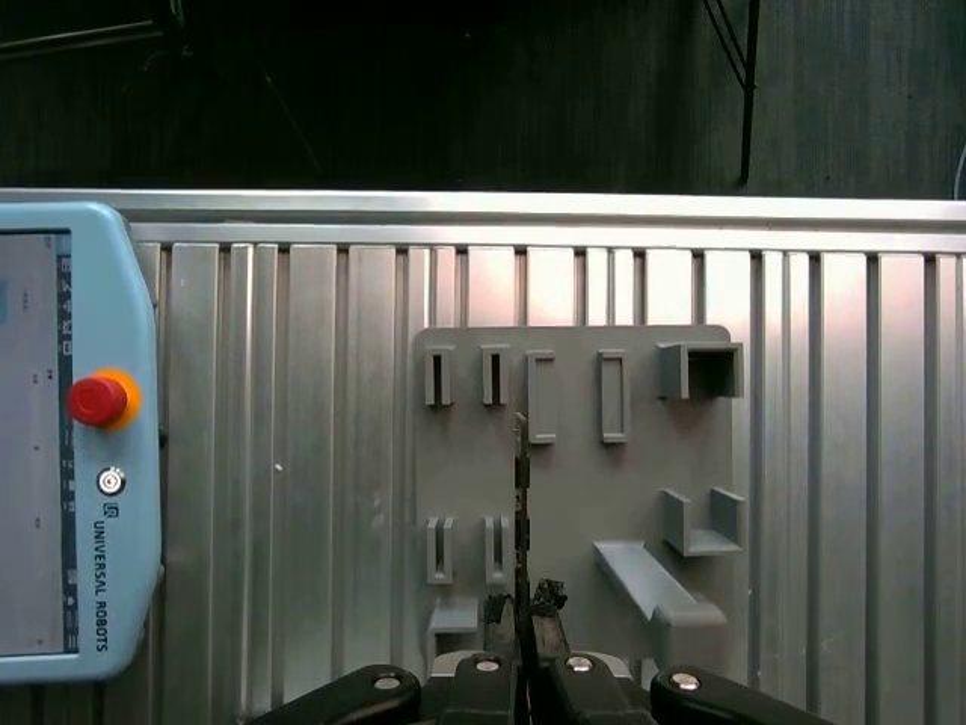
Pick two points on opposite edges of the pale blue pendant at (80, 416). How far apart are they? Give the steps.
Physical size ≈ 29.0 cm
Edge pixels: (80, 203), (80, 680)
Size in the image = 680 - 203 = 477 px
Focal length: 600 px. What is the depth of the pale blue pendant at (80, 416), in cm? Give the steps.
Distance from the camera = focal length × physical size / size in the image = 600 × 29.0 / 477 = 36.5 cm
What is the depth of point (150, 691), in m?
0.393
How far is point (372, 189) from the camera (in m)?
1.220
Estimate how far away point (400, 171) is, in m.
1.217
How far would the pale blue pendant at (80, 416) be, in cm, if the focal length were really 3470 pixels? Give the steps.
Distance from the camera = focal length × physical size / size in the image = 3470 × 29.0 / 477 = 211.0 cm
